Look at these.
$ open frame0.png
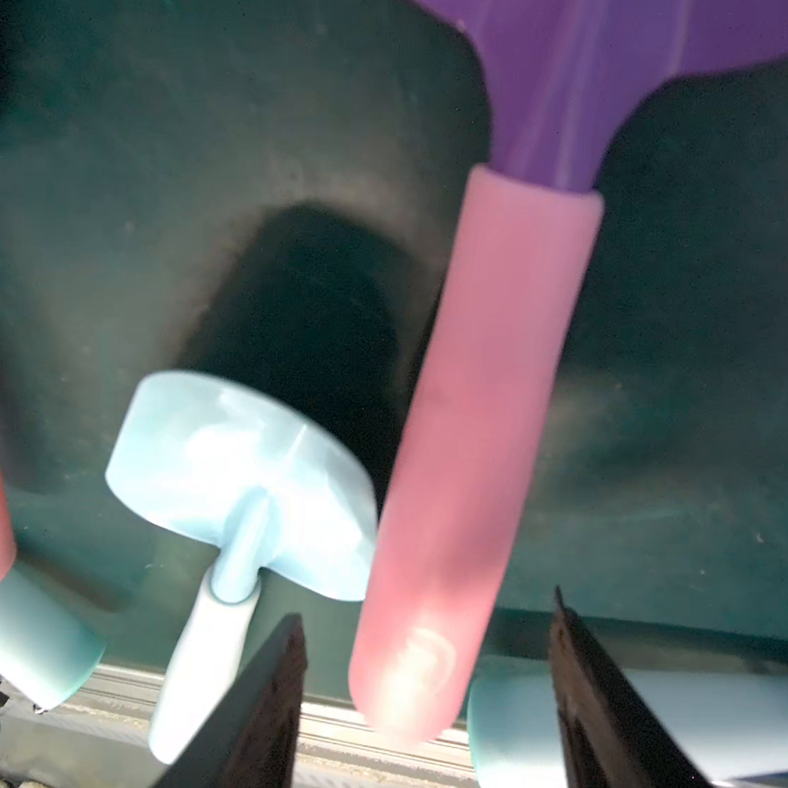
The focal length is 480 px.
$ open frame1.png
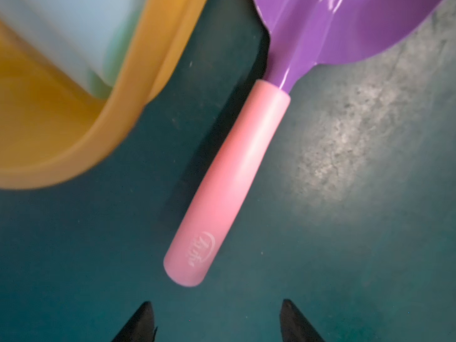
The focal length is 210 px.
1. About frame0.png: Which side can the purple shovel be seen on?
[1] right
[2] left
[1]
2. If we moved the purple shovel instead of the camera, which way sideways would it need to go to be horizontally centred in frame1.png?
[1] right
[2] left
[2]
